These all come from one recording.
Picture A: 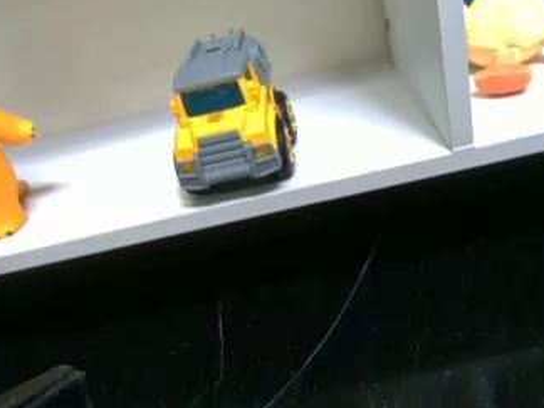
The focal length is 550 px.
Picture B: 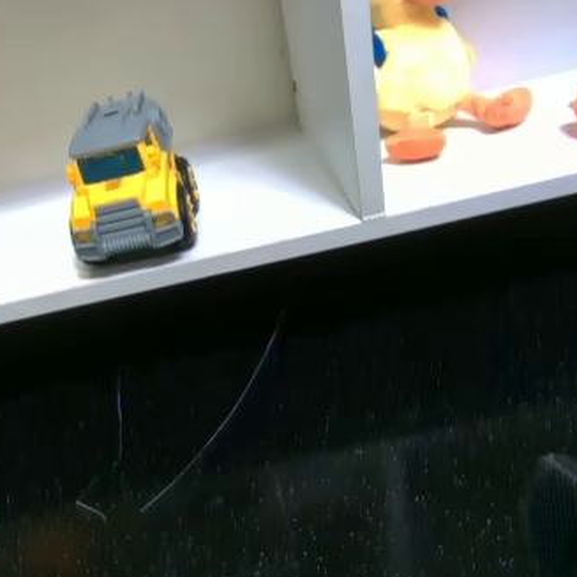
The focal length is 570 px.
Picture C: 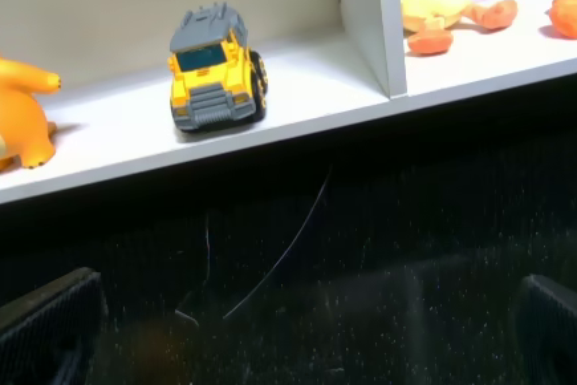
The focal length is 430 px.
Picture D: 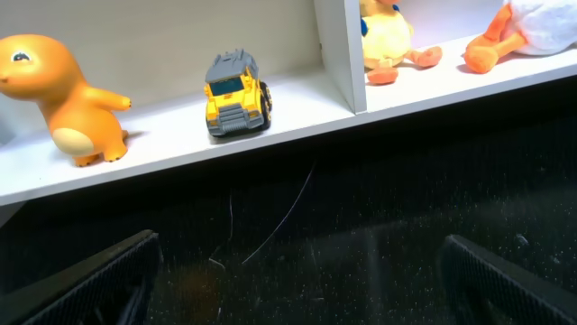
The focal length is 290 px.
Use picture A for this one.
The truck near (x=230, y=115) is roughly 6.7 centimeters across.
